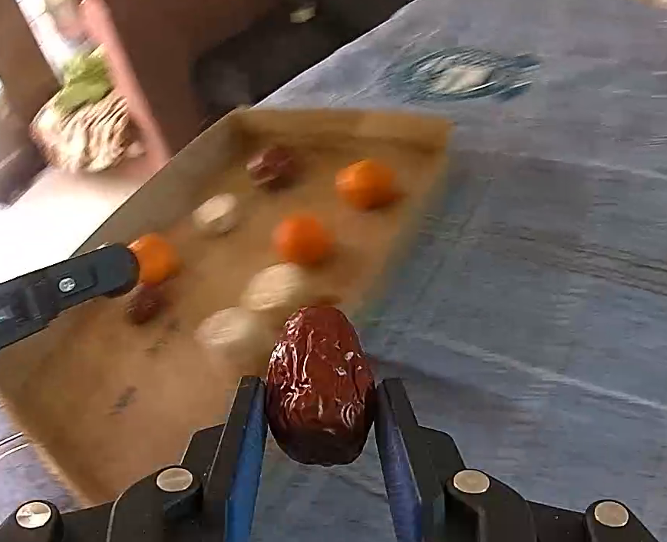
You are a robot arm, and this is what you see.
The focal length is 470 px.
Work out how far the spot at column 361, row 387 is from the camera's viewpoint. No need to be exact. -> roughly 115 mm
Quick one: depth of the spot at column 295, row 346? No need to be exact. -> roughly 123 mm
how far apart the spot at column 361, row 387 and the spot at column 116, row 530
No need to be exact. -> roughly 69 mm
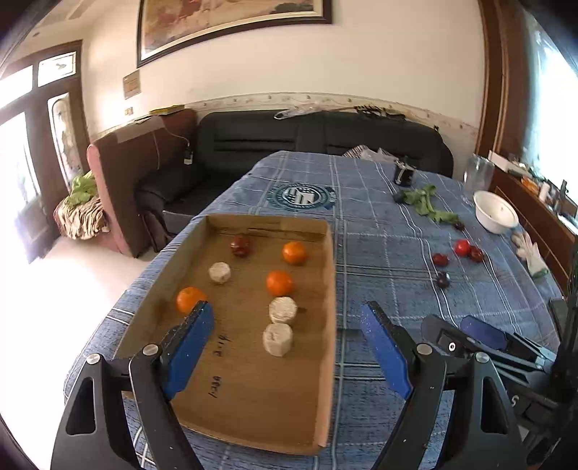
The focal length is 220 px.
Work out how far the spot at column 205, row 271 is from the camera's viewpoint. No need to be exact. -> roughly 300 mm
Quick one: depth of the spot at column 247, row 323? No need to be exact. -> roughly 236 mm
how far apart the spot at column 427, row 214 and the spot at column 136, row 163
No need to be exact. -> roughly 1575 mm
